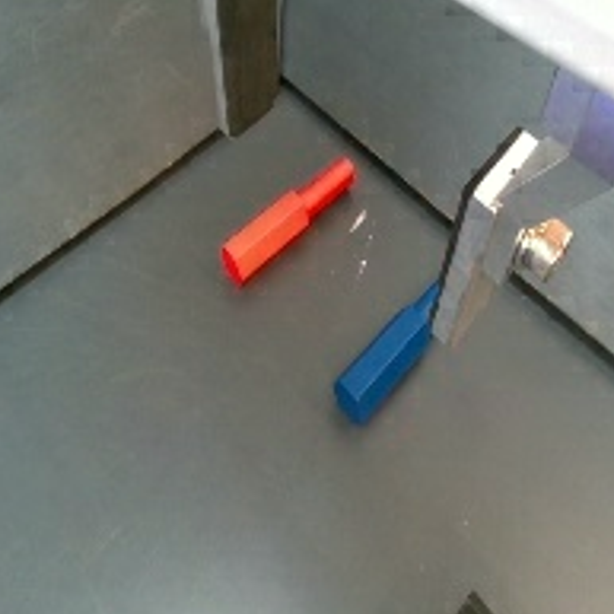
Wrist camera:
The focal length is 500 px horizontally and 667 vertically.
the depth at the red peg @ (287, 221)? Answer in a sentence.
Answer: The red peg @ (287, 221) sits about 12.3 inches away.
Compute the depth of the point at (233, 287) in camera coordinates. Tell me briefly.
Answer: Approximately 12.2 inches.
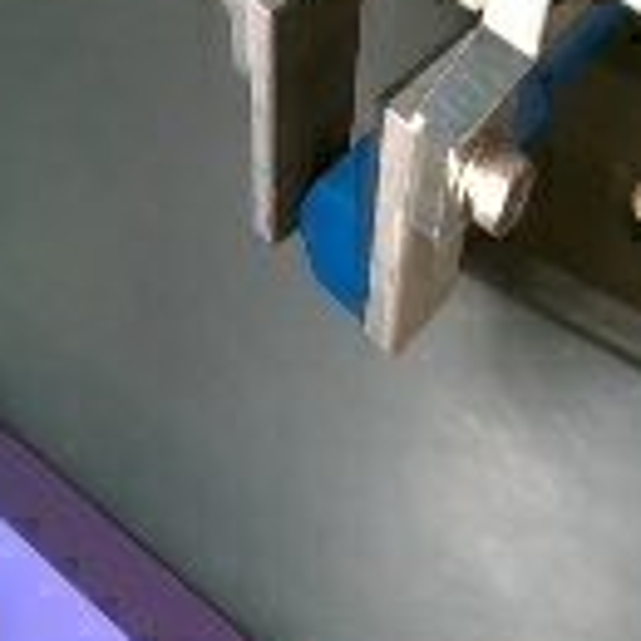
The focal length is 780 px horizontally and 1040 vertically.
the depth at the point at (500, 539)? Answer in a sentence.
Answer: The point at (500, 539) sits about 9.4 inches away.
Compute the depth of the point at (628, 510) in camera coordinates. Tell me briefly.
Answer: Approximately 8.8 inches.
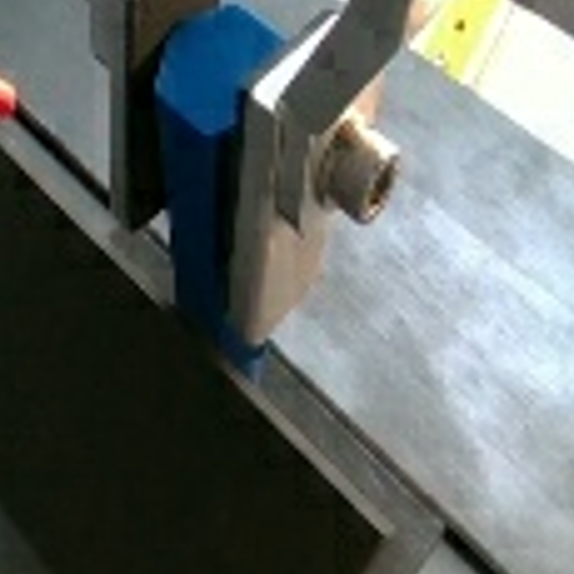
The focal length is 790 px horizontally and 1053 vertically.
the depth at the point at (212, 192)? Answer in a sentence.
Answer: The point at (212, 192) sits about 5.3 inches away.
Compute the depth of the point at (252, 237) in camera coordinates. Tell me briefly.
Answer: Approximately 4.9 inches.
